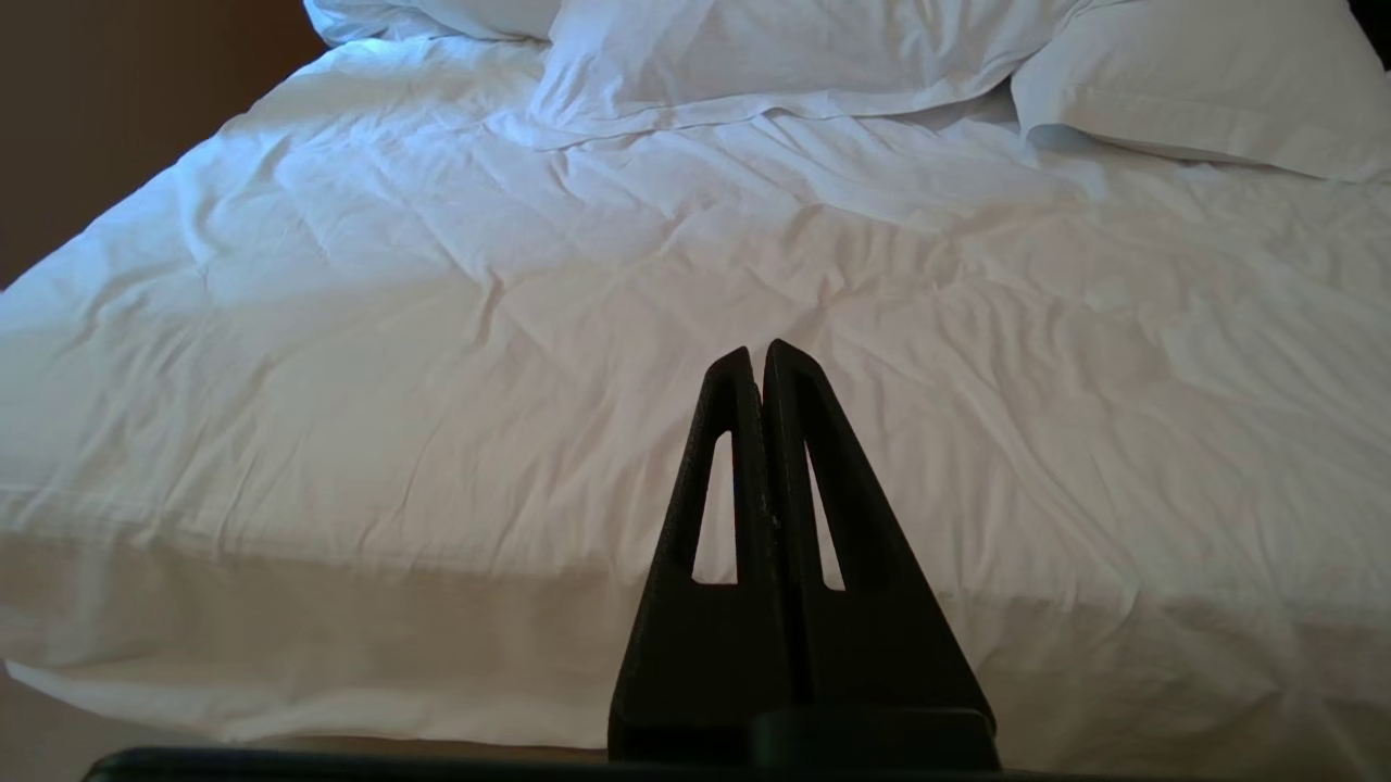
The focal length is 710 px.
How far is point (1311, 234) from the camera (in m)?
0.725
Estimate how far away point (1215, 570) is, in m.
0.461
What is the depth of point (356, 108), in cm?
100.8
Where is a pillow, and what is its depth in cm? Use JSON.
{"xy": [674, 63], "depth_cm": 93.3}
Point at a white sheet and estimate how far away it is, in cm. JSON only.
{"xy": [360, 351], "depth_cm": 62.1}
